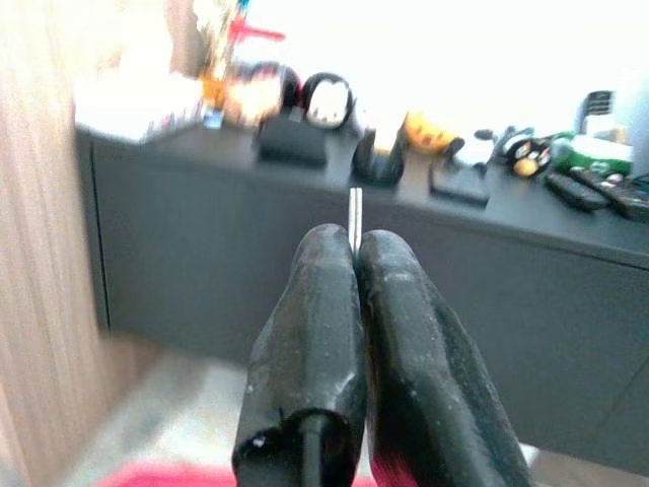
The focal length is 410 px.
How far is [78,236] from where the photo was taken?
591 mm

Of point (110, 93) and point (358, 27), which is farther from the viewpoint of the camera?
point (358, 27)

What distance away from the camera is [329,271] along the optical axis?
0.070 meters

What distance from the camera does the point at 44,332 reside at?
0.563 m

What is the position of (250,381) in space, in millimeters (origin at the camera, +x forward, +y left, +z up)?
(60, 10, -23)

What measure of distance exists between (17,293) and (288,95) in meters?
0.546

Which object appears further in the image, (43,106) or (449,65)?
(449,65)

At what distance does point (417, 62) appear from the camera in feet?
2.721

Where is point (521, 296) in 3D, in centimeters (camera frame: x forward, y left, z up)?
(53.0, -26.3, -8.7)

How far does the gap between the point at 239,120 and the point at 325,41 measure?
0.284 metres

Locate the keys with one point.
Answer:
(356, 214)

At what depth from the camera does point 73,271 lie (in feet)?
1.948

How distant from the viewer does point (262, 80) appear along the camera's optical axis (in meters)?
0.708

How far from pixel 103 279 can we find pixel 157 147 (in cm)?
24.1

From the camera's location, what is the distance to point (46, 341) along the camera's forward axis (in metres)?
0.569

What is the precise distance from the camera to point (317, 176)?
545mm

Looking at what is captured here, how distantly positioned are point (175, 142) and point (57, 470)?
560mm

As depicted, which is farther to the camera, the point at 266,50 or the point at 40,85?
the point at 266,50
